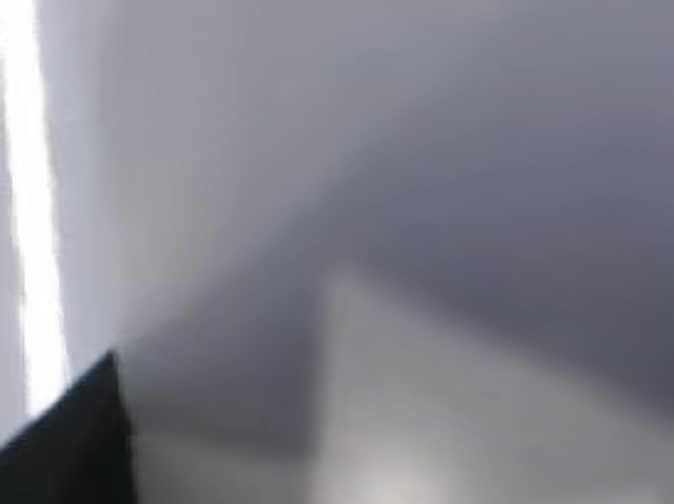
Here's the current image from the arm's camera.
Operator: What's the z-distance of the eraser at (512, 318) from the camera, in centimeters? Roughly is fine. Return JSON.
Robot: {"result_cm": 9}
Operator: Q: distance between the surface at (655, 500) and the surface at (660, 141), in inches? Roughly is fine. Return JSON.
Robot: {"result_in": 1}
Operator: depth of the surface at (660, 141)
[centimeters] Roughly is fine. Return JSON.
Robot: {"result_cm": 9}
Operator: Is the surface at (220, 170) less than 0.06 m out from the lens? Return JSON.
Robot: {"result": false}
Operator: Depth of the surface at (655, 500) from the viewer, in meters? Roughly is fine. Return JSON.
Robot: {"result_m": 0.10}
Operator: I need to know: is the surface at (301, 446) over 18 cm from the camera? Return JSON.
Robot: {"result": false}
